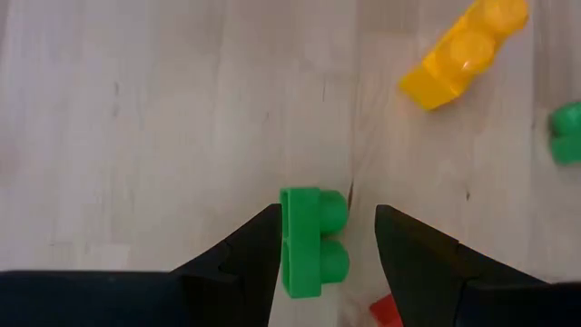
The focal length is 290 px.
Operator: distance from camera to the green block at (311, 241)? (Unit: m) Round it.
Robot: Its depth is about 0.17 m.
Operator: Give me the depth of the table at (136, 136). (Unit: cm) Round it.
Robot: The camera is 19 cm from the table at (136, 136).
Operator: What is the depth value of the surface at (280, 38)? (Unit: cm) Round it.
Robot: I'd estimate 21 cm.
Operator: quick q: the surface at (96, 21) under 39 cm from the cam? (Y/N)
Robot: Y
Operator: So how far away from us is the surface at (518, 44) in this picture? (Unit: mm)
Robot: About 223 mm from the camera.
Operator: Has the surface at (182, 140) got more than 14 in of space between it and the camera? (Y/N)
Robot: N
